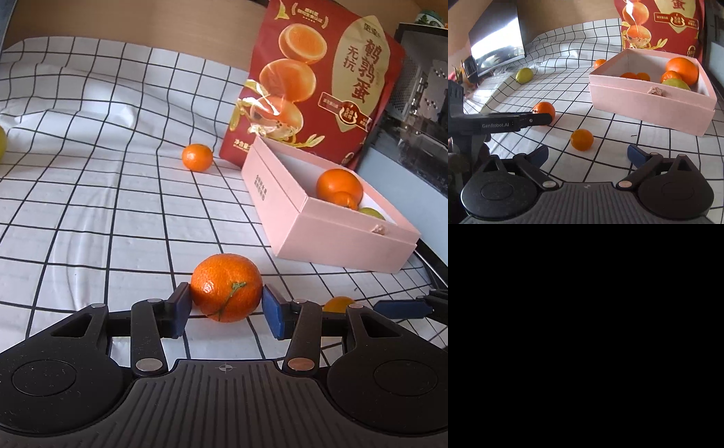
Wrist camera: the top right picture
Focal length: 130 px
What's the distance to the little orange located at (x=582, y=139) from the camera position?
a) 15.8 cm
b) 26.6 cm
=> a
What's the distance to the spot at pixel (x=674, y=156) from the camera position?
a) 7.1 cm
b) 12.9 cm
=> b
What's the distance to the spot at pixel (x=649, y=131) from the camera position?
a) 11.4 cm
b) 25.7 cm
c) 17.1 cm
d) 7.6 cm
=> c
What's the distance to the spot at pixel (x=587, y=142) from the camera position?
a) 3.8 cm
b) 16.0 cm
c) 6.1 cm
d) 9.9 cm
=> b
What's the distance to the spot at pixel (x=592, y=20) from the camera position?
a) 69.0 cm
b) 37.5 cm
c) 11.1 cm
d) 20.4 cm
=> b
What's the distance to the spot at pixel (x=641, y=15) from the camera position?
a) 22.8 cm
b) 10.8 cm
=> a
